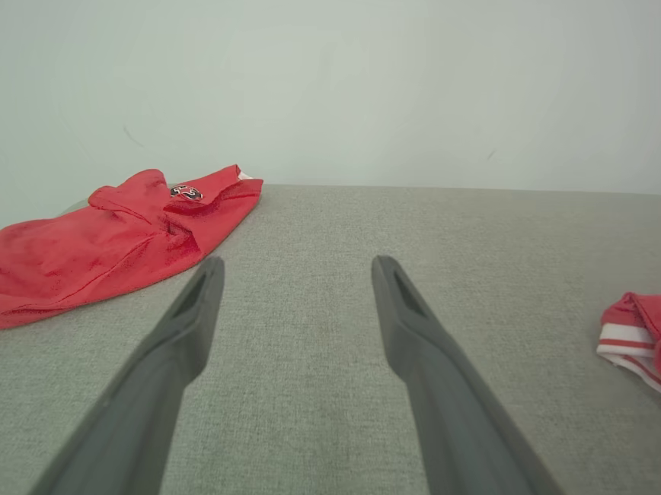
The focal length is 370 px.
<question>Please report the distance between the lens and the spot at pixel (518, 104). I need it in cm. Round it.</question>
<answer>56 centimeters</answer>
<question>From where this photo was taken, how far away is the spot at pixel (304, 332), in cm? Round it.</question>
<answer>24 centimeters</answer>
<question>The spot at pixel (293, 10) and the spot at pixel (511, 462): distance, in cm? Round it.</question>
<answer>56 centimeters</answer>
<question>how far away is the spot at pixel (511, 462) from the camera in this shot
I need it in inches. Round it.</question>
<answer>2 inches</answer>
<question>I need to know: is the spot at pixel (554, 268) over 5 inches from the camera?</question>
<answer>yes</answer>
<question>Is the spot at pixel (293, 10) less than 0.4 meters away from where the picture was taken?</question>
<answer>no</answer>
